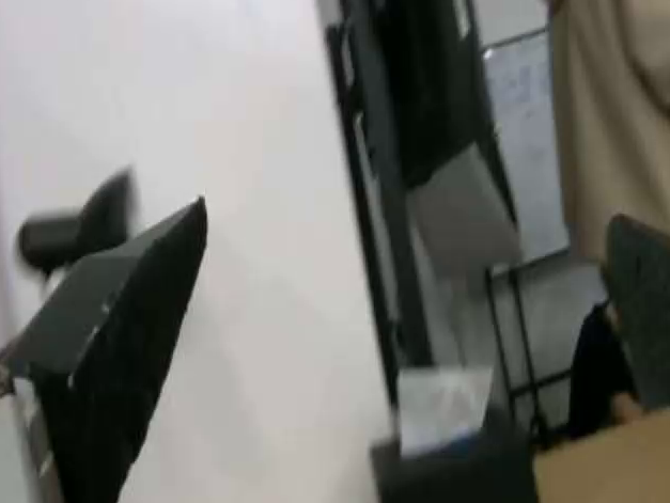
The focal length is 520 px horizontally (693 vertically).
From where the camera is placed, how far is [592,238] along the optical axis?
1330 mm

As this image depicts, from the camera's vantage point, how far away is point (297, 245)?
82.4 cm

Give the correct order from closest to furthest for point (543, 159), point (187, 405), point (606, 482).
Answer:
1. point (606, 482)
2. point (187, 405)
3. point (543, 159)

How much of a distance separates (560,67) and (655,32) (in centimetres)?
27.0

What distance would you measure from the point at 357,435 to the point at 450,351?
218.8 centimetres

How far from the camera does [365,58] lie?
3.108ft

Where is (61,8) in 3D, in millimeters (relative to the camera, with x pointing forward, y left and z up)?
(824, 430, 289)

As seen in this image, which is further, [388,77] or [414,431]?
[388,77]

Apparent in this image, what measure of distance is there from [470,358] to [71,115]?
2472mm

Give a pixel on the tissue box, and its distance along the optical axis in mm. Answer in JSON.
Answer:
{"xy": [456, 482], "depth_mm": 626}

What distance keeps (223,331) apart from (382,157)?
1.212ft

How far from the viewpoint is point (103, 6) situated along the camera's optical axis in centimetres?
82.5

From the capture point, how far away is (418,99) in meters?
0.910

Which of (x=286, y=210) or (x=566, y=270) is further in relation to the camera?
(x=566, y=270)

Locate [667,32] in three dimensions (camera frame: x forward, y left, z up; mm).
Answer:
(1116, -757, 375)

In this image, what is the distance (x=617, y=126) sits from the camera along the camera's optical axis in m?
1.224

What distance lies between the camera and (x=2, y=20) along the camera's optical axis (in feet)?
2.698

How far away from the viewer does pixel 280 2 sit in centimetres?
82.9
